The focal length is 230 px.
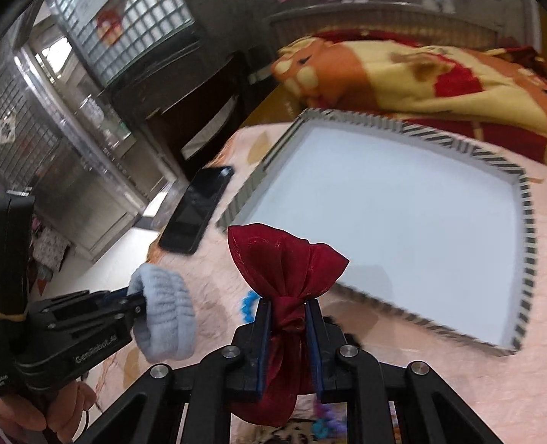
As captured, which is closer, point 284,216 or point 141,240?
point 284,216

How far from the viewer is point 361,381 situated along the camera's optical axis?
0.181 feet

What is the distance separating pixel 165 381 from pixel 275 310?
0.064 metres

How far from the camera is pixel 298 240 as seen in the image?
133 millimetres

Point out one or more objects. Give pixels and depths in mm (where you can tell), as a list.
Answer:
- striped tray (524,220)
- dark red bow (281,265): 122 mm

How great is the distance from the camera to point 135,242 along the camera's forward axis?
1.708 metres

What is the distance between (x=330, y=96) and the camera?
30.8cm

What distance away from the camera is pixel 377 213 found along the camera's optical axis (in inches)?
9.27

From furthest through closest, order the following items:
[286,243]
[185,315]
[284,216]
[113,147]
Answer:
[113,147] > [284,216] > [185,315] > [286,243]

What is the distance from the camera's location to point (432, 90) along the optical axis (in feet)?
0.770

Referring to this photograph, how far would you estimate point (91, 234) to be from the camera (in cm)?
170.2

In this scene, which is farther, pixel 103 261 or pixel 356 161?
pixel 103 261

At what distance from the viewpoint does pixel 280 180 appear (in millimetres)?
313

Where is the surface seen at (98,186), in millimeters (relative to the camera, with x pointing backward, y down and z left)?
(-1529, -338, 1443)

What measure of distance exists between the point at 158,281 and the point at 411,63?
1.306ft

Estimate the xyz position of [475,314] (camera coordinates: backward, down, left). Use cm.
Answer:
(-13.9, 7.8, -18.1)

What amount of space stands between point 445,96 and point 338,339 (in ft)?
1.140
